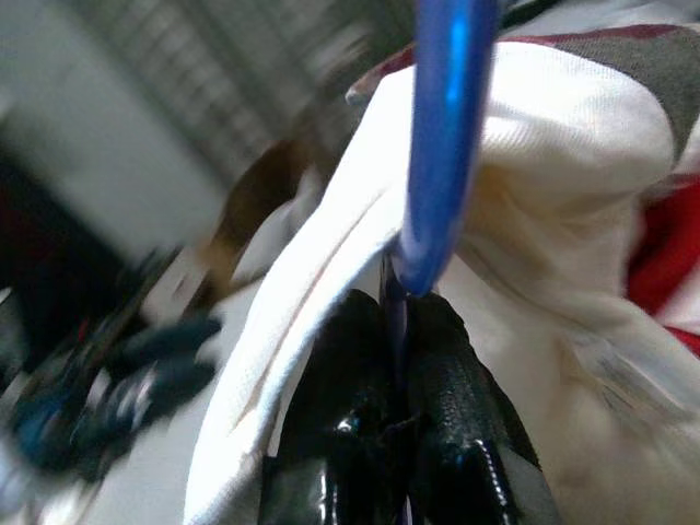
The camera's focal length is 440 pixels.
What's the camera depth reading for the surface at 267,400 (millimetres)? A rough figure will do.
It's roughly 68 mm from the lens.
Find the distance between the surface at 423,323 and the camera. [millimetres] A rough figure will do.
75 mm, roughly.
Estimate the camera's range to the surface at 428,246. [millimetres] A rough figure will do.
Maybe 66 mm.
How far do you reckon the surface at 386,188 is from the surface at 312,424 (millimetres)? A rough figure will do.
About 40 mm, straight-line.
The surface at 418,232 — depth (millimetres)? A rough figure will do.
Maybe 64 mm.
I'd like the distance from the camera to the surface at 386,188. [millimetres] A rough figure will do.
Roughly 76 mm.
